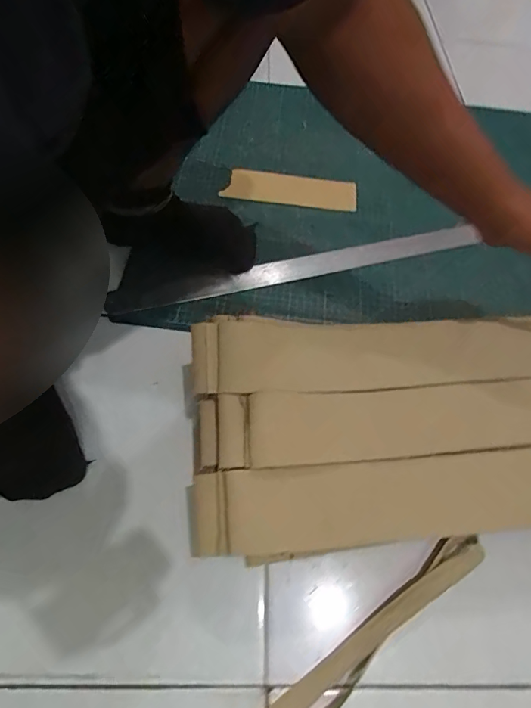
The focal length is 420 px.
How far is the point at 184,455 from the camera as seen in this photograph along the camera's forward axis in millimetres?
484

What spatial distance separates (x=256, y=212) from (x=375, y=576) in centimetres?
53.7

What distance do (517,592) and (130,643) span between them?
0.39 meters

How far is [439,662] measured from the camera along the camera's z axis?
39.6 centimetres

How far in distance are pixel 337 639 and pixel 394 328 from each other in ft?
1.05

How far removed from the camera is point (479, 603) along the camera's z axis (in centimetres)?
42.3

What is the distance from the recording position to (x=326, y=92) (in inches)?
14.66

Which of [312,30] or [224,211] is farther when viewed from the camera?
[224,211]

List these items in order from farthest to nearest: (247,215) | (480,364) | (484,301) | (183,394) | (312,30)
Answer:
(247,215) → (484,301) → (183,394) → (480,364) → (312,30)

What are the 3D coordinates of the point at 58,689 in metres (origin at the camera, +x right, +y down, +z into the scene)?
(-0.186, 0.302, 0.379)

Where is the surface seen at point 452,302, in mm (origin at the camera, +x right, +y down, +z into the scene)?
(272, -75, 613)

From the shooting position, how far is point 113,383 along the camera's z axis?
0.53 metres

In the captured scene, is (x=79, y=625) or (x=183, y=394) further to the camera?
(x=183, y=394)

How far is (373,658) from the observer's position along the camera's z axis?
398 mm

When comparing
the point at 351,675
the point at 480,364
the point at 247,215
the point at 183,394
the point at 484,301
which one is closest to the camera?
the point at 351,675

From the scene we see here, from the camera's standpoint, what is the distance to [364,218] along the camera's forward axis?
0.69 m

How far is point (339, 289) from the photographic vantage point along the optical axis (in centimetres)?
61.0

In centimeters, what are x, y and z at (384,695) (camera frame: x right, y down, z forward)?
(10.9, 31.2, 38.5)

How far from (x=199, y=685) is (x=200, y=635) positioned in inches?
1.52

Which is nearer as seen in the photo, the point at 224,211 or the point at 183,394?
the point at 183,394

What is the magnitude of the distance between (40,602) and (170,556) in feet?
0.42

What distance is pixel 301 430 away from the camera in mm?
399

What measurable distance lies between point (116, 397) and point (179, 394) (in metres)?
0.08
